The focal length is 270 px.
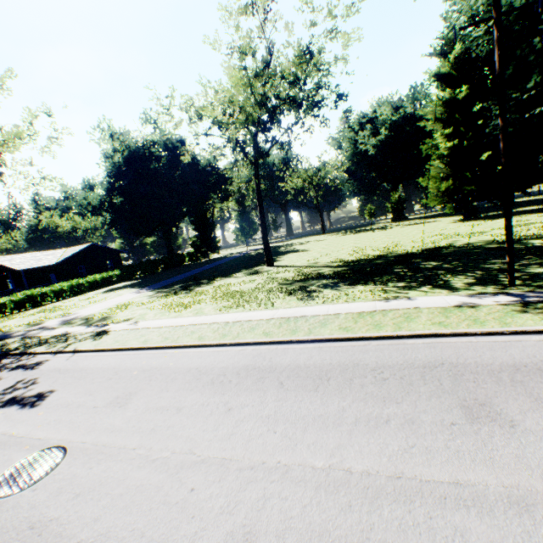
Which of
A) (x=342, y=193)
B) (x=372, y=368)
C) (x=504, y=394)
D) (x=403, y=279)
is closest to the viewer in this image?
(x=504, y=394)

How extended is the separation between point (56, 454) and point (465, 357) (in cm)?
894

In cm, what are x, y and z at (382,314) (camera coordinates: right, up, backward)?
(379, -147, -930)

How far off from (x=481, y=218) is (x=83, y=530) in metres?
45.2

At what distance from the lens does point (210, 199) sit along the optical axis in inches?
2406

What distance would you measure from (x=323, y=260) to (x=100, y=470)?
22243 millimetres

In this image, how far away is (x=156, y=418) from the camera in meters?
6.03

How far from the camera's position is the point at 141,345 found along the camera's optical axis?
422 inches

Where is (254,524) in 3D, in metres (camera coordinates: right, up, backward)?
(-0.22, -3.23, -3.46)

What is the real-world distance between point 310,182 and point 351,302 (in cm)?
5589

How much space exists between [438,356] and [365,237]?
3451 centimetres

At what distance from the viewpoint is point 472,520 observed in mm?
3074

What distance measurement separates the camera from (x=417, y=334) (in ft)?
24.5

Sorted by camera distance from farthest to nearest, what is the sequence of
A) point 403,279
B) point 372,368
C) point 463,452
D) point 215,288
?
point 215,288
point 403,279
point 372,368
point 463,452

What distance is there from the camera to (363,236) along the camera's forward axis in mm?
42156

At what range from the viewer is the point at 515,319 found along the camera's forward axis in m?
7.24

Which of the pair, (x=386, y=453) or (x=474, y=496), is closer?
(x=474, y=496)

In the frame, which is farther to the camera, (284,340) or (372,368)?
(284,340)

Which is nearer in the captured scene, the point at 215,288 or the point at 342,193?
the point at 215,288

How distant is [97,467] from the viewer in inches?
194

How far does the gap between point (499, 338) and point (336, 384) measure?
169 inches

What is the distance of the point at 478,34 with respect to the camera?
27.6 m

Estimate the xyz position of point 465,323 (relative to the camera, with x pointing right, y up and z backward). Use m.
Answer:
(5.38, -1.45, -7.53)
